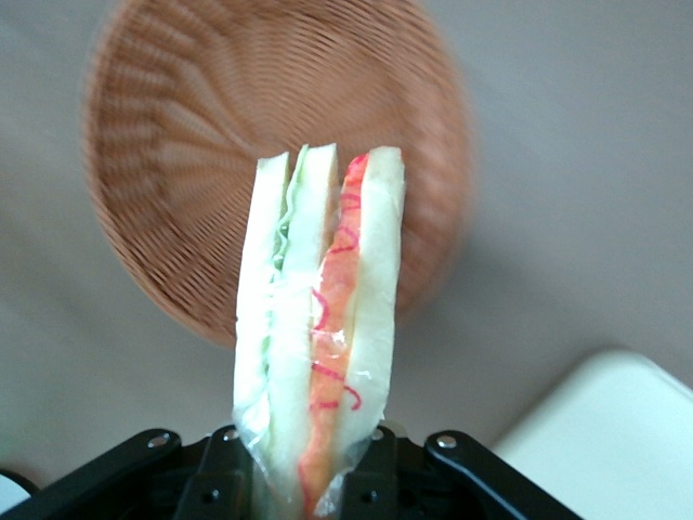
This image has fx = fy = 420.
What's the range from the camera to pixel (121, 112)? approx. 0.330 m
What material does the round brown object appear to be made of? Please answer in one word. Wicker
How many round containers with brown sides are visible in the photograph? There is one round brown container visible.
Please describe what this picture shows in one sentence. A black gripper holds a clear-wrapped sandwich with white bread and an orange-red filling above a round brown woven basket on a pale grey surface, with part of a white object at the lower right.
